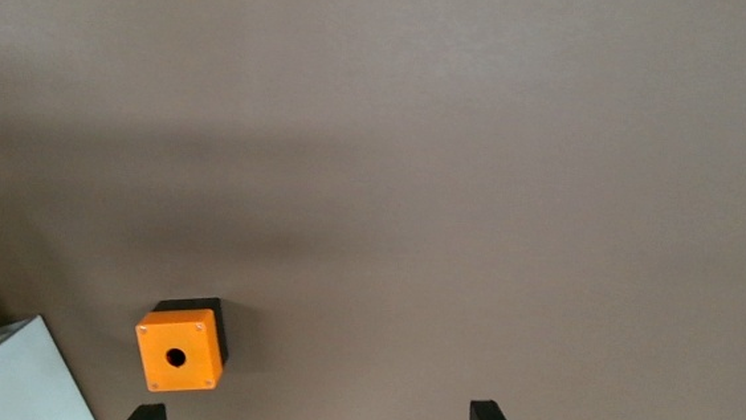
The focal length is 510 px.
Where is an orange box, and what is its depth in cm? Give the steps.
Location: (180, 335)
Edges: (179, 299), (184, 389)
Apparent span = √((184 − 179)² + (389 − 299)²) = 90 px
Real span ≈ 9.8 cm
Distance from the camera = focal length × real span ÷ apparent span = 510 × 9.8 ÷ 90 = 55.5 cm
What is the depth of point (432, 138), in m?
0.53
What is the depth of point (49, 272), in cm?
57.4
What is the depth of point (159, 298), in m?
0.58
